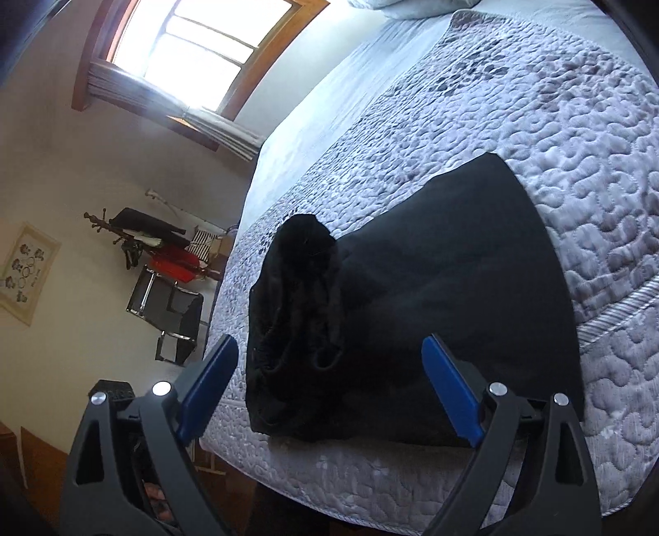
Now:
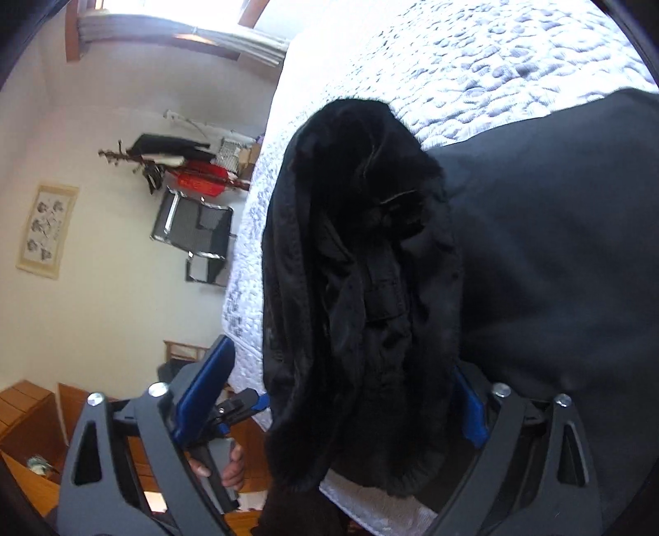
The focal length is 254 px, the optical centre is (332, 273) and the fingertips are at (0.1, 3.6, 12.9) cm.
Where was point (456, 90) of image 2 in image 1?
[373, 196]
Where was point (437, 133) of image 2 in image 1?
[359, 226]
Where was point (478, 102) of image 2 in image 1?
[383, 202]
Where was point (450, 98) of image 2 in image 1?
[369, 201]
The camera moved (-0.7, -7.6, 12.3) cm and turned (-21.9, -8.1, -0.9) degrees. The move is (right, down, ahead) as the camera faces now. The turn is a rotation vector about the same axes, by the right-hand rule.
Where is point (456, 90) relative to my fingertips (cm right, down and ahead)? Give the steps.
Match in image 1: (373, 196)
Lens distortion: too large to triangulate
Estimated depth ≈ 19.0 cm
Right of the camera ≈ 13.1 cm
Down from the camera ≈ -19.1 cm
Offset = (right, down, depth) - fingertips = (13.1, -19.1, 19.0) - (0.1, 3.6, 12.9) = (13.0, -22.7, 6.1) cm
Would the fingertips close on that exact spot? no
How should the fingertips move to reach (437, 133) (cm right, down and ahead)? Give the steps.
Match in image 1: (359, 226)
Lens distortion: too large to triangulate
Estimated depth ≈ 21.0 cm
Right of the camera ≈ 10.6 cm
Down from the camera ≈ -13.9 cm
Offset = (right, down, depth) - fingertips = (10.6, -13.9, 21.0) - (0.1, 3.6, 12.9) = (10.5, -17.5, 8.1) cm
Would the fingertips close on that exact spot? no
